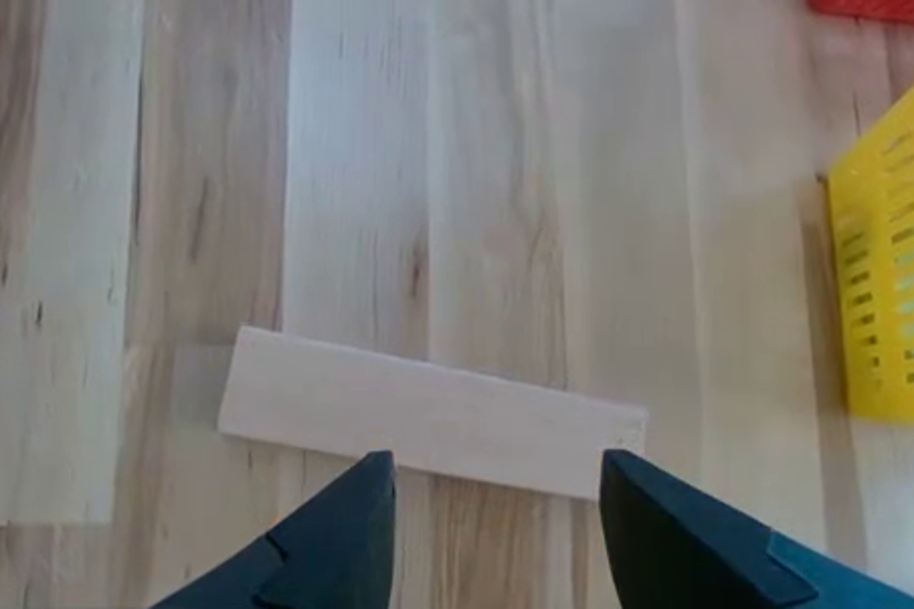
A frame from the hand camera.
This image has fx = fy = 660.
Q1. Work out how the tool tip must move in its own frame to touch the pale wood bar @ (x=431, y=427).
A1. Left: 1.3 centimeters; down: 2.7 centimeters; forward: 7.5 centimeters.

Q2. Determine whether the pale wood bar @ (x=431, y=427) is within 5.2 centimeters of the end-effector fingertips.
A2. No.

